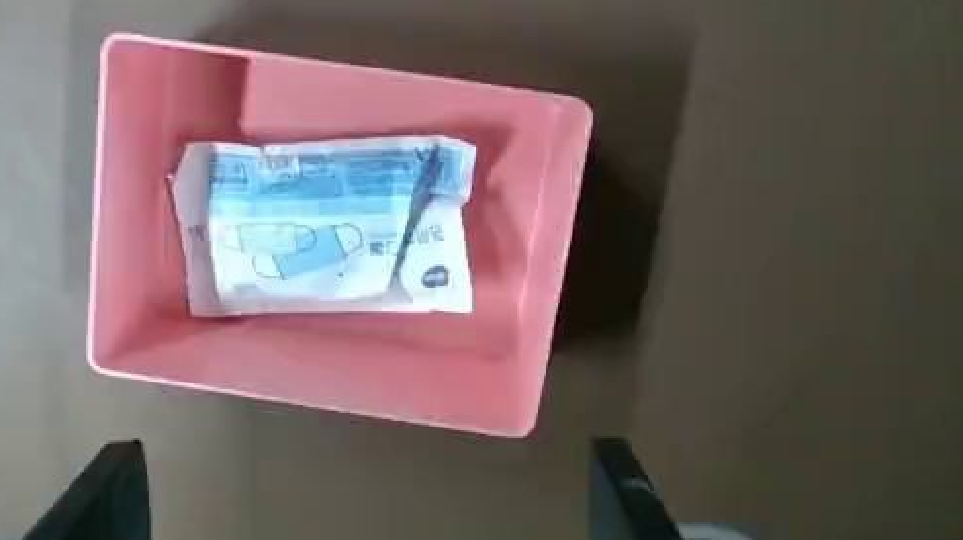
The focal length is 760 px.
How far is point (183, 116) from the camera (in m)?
0.595
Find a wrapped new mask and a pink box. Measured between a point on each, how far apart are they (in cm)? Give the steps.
Wrapped new mask: at (325, 229), depth ≈ 58.4 cm
Pink box: at (318, 384), depth ≈ 55.5 cm
Offset across the image ≈ 11.2 cm
Depth offset = 58.4 - 55.5 = 2.9 cm
Straight-line distance = √(offset across the image² + depth offset²) = √(11.2² + 2.9²) = 11.6 cm
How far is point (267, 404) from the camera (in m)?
0.647
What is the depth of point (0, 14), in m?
0.590
